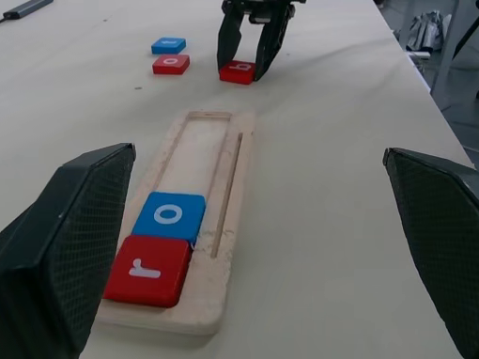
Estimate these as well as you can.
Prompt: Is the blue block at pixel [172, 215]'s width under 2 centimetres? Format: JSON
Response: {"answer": false}

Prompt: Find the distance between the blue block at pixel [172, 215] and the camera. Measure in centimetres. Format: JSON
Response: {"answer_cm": 19.2}

